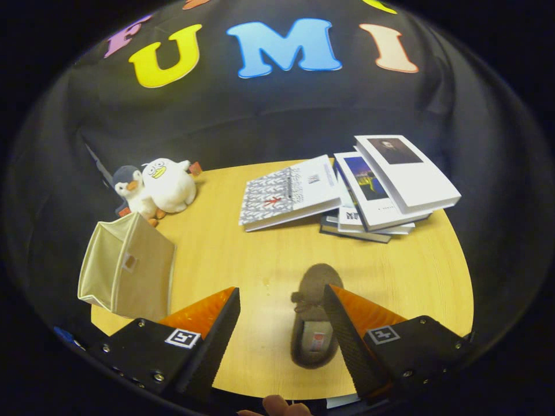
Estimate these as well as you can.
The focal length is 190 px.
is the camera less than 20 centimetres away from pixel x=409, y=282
No.
